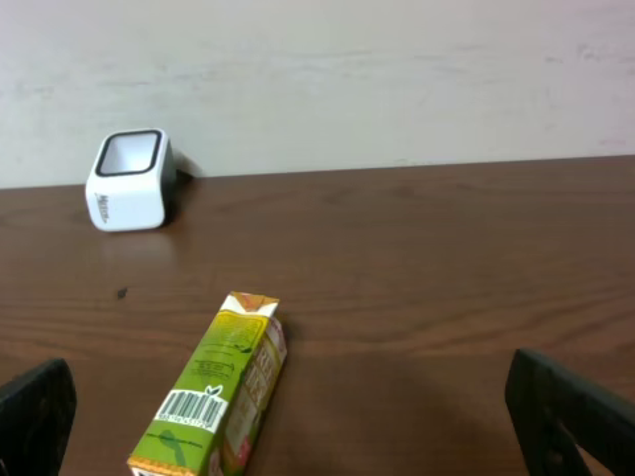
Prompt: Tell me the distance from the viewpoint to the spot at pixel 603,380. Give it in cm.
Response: 29.4 centimetres.

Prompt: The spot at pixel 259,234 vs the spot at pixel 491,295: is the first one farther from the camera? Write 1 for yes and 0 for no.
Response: 1

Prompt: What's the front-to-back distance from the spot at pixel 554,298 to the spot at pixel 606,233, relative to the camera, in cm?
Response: 8.0 centimetres.

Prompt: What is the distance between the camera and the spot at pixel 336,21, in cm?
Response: 51.5 centimetres.

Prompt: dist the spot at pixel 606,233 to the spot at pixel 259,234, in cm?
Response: 35.0 centimetres.

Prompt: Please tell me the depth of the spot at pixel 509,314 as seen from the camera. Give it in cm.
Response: 35.1 centimetres.

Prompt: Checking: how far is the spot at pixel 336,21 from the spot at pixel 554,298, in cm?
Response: 38.3 centimetres.

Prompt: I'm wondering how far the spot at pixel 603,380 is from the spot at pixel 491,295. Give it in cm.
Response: 9.8 centimetres.

